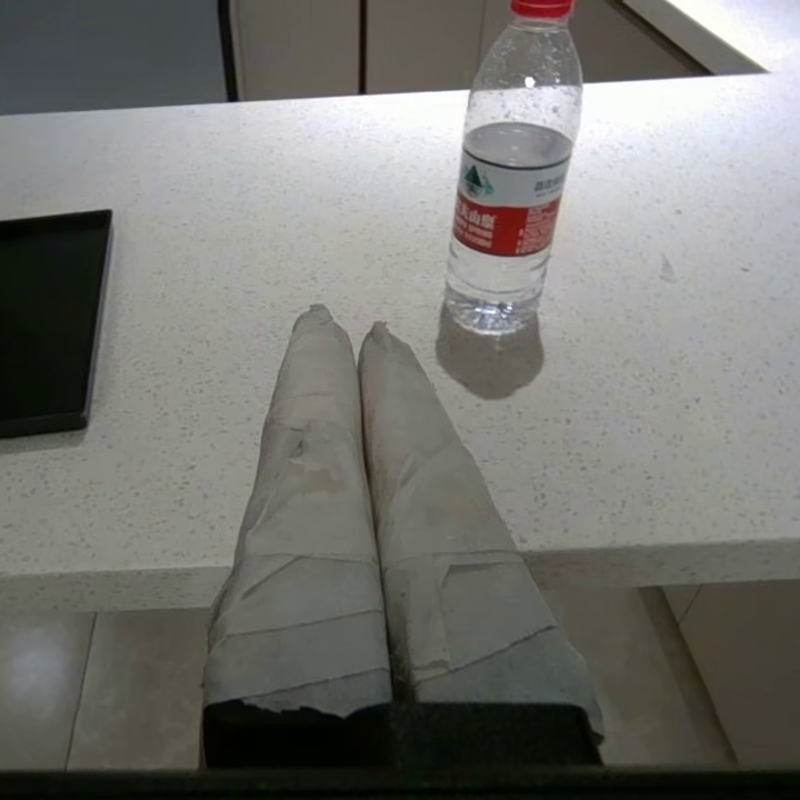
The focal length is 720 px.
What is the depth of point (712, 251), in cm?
51.4
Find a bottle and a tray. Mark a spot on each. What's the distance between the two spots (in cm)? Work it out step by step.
Bottle: at (511, 189), depth: about 39.6 cm
Tray: at (46, 323), depth: about 49.2 cm
Gap in the image plane: about 29.9 cm
Depth gap = 49.2 - 39.6 = 9.6 cm
Total distance = sqrt(gap in the image plane^2 + depth gap^2) = sqrt(29.9^2 + 9.6^2) = 31.4 cm
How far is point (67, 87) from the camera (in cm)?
173.1
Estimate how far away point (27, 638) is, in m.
1.17
